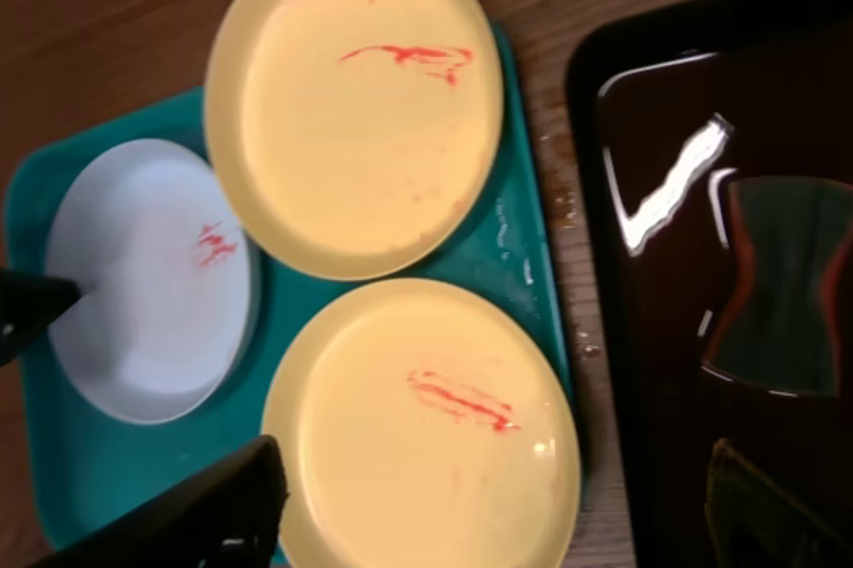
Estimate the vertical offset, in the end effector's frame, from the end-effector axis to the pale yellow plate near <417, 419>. It's 0.123 m down.
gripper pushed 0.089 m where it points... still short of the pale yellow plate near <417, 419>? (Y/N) Y
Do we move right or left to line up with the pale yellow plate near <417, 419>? From what I can see, left.
